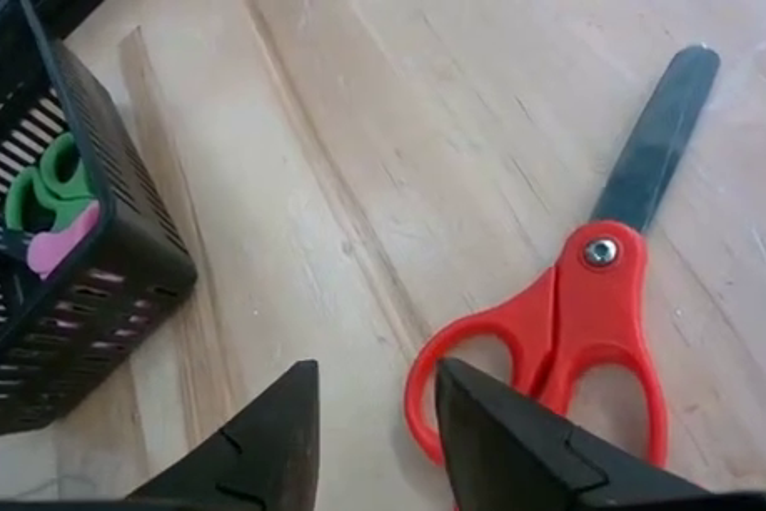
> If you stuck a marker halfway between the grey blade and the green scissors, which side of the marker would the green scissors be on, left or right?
left
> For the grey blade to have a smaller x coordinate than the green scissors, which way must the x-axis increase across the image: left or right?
left
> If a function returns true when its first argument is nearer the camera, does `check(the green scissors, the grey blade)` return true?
no
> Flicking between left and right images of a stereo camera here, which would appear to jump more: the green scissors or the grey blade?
the grey blade
